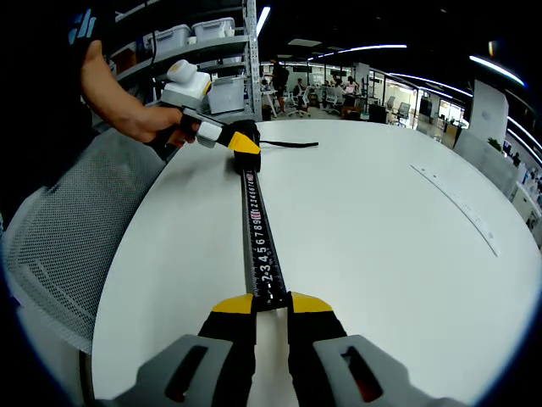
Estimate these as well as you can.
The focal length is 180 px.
Question: I'd like the distance from the camera to the spot at pixel (163, 286).
A) 25.2 in
B) 5.6 in
C) 2.6 in
D) 11.9 in
Answer: B

Question: Out of the spot at pixel (203, 202) and the spot at pixel (378, 140), which is closer in?
A) the spot at pixel (203, 202)
B) the spot at pixel (378, 140)
Answer: A

Question: From where this photo was taken, how far away is the spot at pixel (252, 268)?
A) 3.7 in
B) 5.3 in
Answer: B

Question: Which of the spot at pixel (317, 115) and the spot at pixel (240, 126) is the camera farther from?
A) the spot at pixel (240, 126)
B) the spot at pixel (317, 115)
Answer: B

Question: What's the range from the camera to the spot at pixel (183, 223)?
A) 8.4 in
B) 29.8 in
C) 4.4 in
D) 15.8 in
Answer: A

Question: Not the pixel distance, the real one: how far is the spot at pixel (203, 202) from the spot at pixel (163, 286)?
A) 5.3 in
B) 9.4 in
Answer: A

Question: dist the spot at pixel (252, 268) to the spot at pixel (183, 223)?
A) 20.4 in
B) 10.3 in
C) 2.6 in
D) 5.2 in
Answer: D

